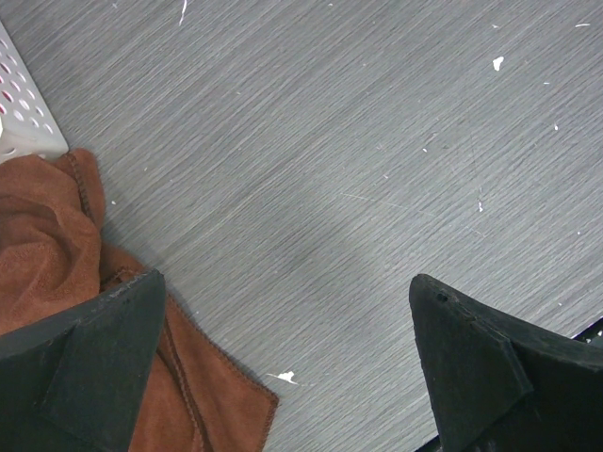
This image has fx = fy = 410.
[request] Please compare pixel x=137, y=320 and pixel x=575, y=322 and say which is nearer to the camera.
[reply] I'd say pixel x=137, y=320.
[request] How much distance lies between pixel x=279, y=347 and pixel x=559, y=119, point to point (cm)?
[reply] Somewhere around 26.4 cm.
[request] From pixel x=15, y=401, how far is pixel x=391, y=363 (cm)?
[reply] The distance is about 26.8 cm.
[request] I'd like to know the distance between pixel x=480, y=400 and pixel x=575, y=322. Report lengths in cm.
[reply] Close to 25.9 cm.
